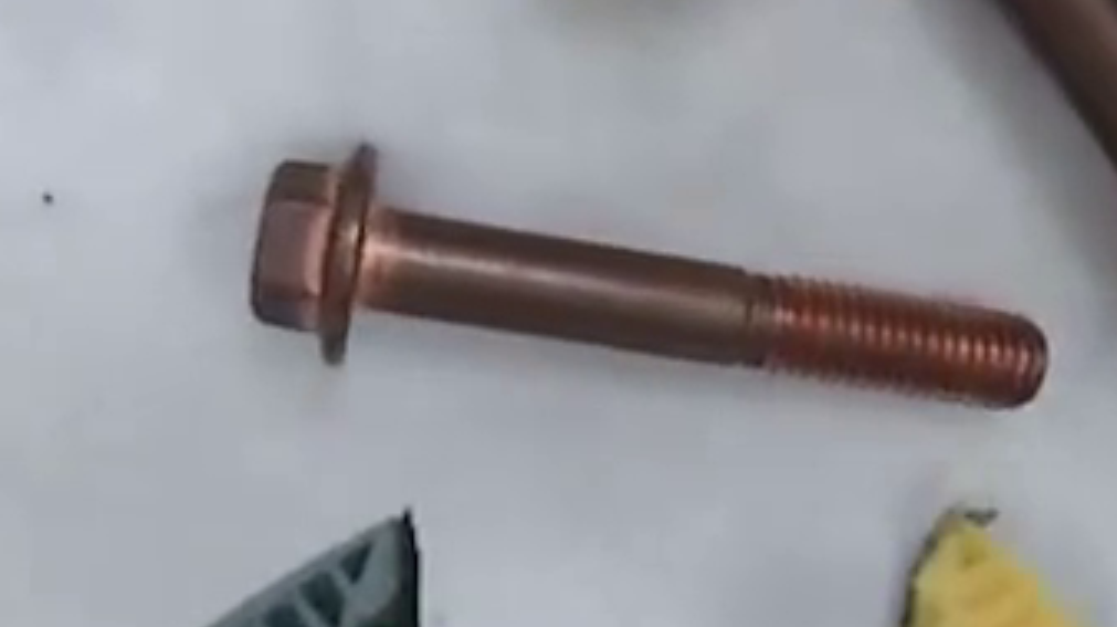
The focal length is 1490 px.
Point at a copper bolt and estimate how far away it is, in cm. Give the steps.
Pixel: (641, 293)
Endpoints: (257, 247), (902, 292)
Apparent span = √((902 - 257)² + (292 - 247)²) = 647 px
Real span ≈ 6.0 cm
Distance from the camera = focal length · real span / apparent span = 1490 · 6.0 / 647 = 13.8 cm
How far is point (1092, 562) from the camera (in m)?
0.152
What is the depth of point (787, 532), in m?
0.153
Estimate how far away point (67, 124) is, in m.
0.143
